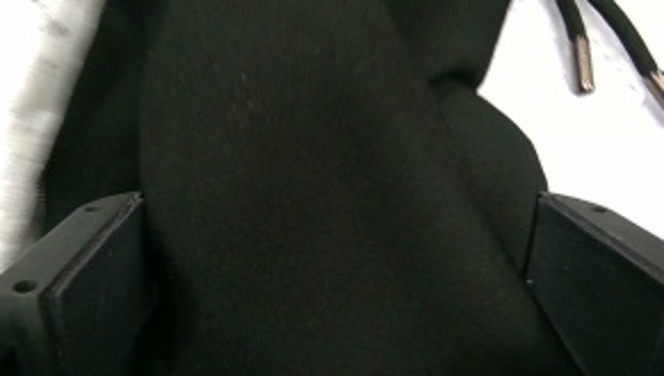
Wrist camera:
Q: Checking: how far is point [160, 128] from my camera right now?
A: About 100 mm
Q: How distant is the garment at pixel [302, 119] from point [160, 128]?
A: About 29 mm
Q: Need depth of point [252, 349] from the camera.
A: About 93 mm
